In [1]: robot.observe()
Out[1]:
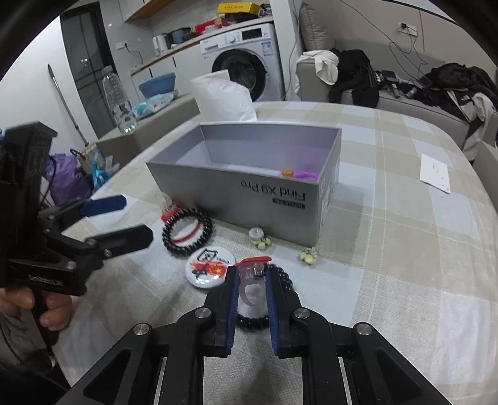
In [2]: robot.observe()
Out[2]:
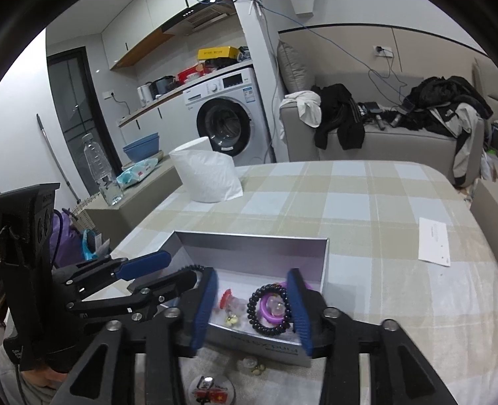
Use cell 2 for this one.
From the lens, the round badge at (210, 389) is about 11.6 cm away.
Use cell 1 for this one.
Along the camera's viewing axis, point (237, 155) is 25.8 cm out.
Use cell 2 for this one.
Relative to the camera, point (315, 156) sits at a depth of 112.5 cm.
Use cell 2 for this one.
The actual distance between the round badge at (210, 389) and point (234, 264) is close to 14.4 cm.
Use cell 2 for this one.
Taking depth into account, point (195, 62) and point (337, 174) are 211.1 cm apart.
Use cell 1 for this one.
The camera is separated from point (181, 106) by 56.6 cm.
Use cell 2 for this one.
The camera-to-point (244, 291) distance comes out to 21.2 cm.
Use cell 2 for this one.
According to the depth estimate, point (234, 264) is 23.2 cm from the camera.
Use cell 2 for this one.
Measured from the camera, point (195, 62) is 173.8 cm away.
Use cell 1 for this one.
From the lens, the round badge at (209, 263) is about 15.6 cm away.
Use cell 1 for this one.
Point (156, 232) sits 20.6 cm from the camera.
